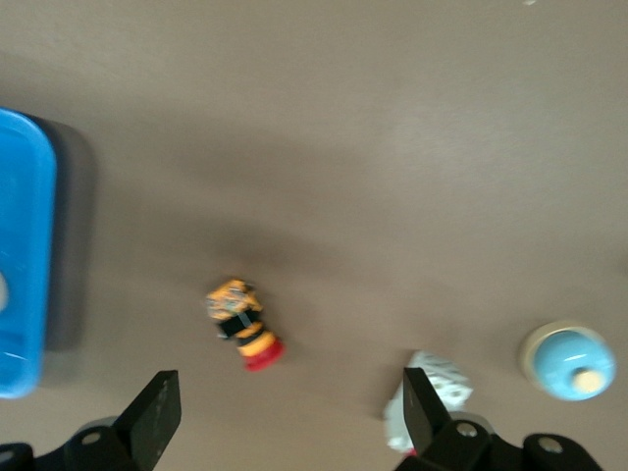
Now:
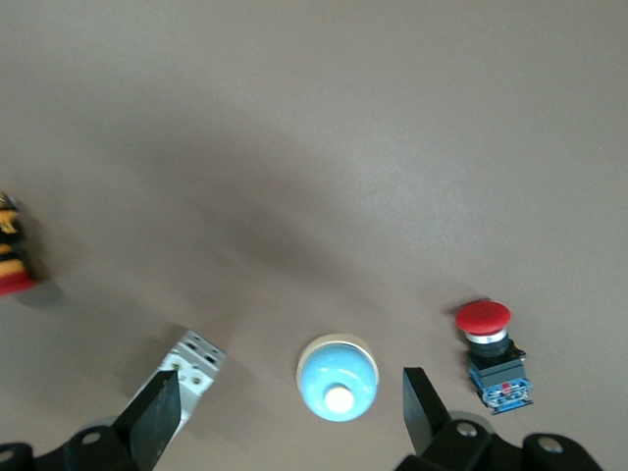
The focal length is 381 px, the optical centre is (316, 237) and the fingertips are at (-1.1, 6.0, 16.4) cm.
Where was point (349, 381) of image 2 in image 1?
[588, 363]
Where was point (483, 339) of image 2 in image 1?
out of view
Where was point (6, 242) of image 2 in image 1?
[257, 320]
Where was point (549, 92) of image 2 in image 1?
out of view
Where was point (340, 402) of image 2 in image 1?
[590, 383]
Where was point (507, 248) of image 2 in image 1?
out of view
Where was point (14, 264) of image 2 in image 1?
[268, 336]
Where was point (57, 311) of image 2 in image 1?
[303, 363]
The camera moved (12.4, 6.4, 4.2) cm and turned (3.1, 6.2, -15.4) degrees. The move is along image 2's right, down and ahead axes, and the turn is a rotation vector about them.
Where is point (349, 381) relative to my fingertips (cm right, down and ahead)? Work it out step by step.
Same point in image 1: (588, 363)
Lens distortion: small
Without the rotation = (588, 363) rotated by (-3.1, -6.2, 15.4) degrees = (493, 438)
Parallax in x = 493 - 349 = 144 px
Pixels from centre = 493 - 316 = 177 px
Depth = (focal length * move right - pixels from centre * move ahead) / parallax = (381 * 12.4 - 177 * 4.2) / 144 = (4724.4 - 743.4) / 144 = 3981 / 144 = 27.6 cm
Right of the camera = (x - centre x) * depth / focal length = (349 - 316) * 27.6 / 381 = 2.4 cm
Down from the camera = (y - centre y) * depth / focal length = (381 - 237) * 27.6 / 381 = 10.4 cm
Offset = (right, down, depth) - fingertips = (2.4, 10.4, 27.6) - (-1.1, 6.0, 16.4) = (3.5, 4.4, 11.2) cm
Is that point where the fingertips would close? no
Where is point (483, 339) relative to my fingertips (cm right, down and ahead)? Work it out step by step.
Same point in image 1: out of view, so can't triangulate
Depth ≈ 27.1 cm
Right of the camera = (x - centre x) * depth / focal length = (483 - 316) * 27.1 / 381 = 11.9 cm
Down from the camera = (y - centre y) * depth / focal length = (339 - 237) * 27.1 / 381 = 7.3 cm
Offset = (right, down, depth) - fingertips = (11.9, 7.3, 27.1) - (-1.1, 6.0, 16.4) = (13.0, 1.3, 10.7) cm
Is that point where the fingertips would close? no
